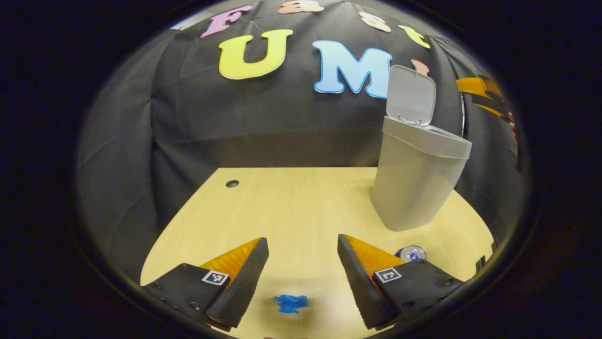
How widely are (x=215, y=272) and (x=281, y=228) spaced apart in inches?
11.64

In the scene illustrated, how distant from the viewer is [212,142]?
2.006 feet

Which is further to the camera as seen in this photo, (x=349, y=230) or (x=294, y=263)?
(x=349, y=230)

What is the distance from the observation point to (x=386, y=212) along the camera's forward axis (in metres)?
0.334

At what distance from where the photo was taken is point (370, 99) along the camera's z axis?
497mm

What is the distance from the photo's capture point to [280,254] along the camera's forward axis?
27.6 centimetres

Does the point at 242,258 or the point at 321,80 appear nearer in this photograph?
the point at 242,258

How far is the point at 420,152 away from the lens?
0.226 meters

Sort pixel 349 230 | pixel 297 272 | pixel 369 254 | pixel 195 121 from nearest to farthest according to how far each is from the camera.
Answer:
1. pixel 369 254
2. pixel 297 272
3. pixel 349 230
4. pixel 195 121

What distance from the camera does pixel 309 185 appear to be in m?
0.531

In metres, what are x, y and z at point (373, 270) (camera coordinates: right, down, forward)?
(0.048, 0.072, 0.071)

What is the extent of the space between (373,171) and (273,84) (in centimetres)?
59.7

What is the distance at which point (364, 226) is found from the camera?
34.5 centimetres

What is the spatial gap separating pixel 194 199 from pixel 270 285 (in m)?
0.414

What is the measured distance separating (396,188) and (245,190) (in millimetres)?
461

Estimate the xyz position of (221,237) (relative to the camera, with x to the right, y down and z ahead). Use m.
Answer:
(-0.197, 0.178, 0.305)

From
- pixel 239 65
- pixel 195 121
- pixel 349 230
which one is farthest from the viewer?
pixel 195 121

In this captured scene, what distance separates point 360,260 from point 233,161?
2.279 feet

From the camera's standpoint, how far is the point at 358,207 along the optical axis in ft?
1.368

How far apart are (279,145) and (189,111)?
501 millimetres

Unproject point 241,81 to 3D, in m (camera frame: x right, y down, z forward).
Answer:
(-0.241, -0.431, 0.475)

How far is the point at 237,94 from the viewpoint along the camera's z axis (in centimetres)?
50.5
